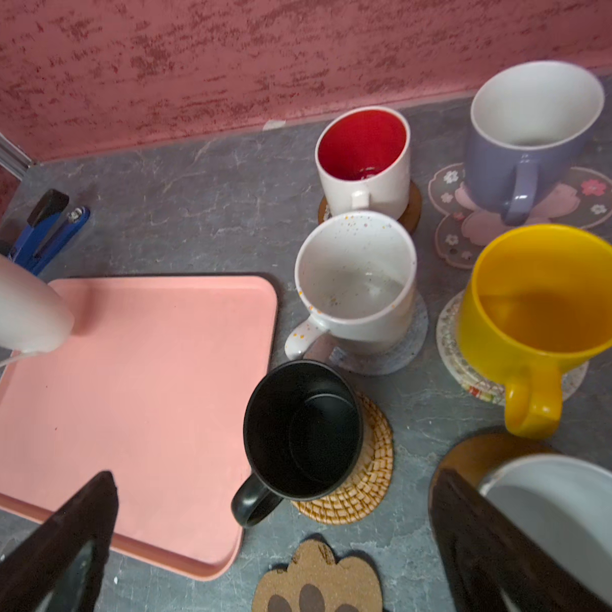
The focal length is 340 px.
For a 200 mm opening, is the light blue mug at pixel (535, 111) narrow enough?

Yes.

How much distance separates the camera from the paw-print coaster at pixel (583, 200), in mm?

The camera is 313 mm from the paw-print coaster at pixel (583, 200).

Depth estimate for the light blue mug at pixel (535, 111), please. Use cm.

It's roughly 30.3 cm from the lens.

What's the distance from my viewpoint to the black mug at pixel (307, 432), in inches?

Depth: 12.0 in.

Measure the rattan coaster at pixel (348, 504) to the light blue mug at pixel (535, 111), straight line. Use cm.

About 35.6 cm, straight-line.

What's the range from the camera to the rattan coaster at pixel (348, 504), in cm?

Close to 28.0 cm.

